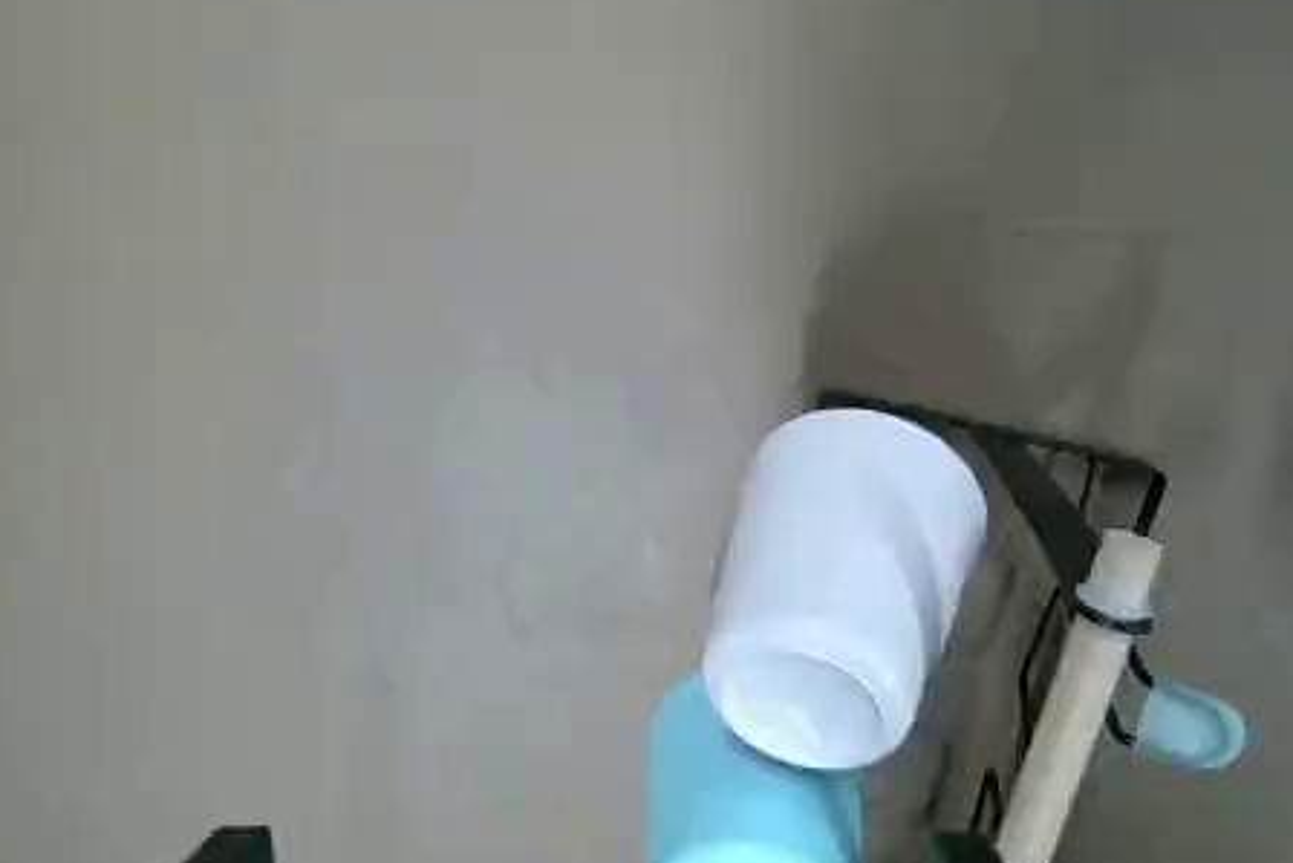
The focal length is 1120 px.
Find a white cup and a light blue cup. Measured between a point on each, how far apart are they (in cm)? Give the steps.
White cup: pixel (858, 523), depth ≈ 30.6 cm
Light blue cup: pixel (757, 841), depth ≈ 29.7 cm
Gap in the image plane ≈ 8.9 cm
Depth gap = 30.6 - 29.7 = 0.9 cm
Straight-line distance = sqrt(gap in the image plane^2 + depth gap^2) = sqrt(8.9^2 + 0.9^2) = 8.9 cm
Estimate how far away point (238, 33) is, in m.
0.41
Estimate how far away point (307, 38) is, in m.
0.41
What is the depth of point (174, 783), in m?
0.50
